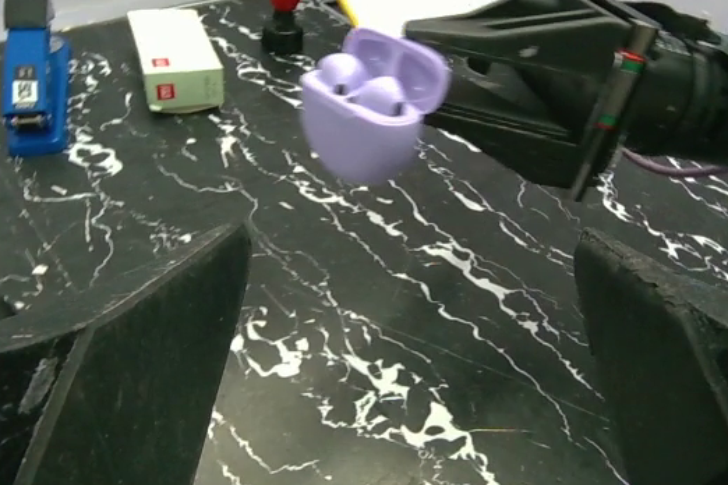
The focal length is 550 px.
The width across the small white box works out to 2.2in.
Measured across, the lilac earbud at (343, 73) comes to 0.6in.
The camera is separated from the lilac charging case by 6.9in.
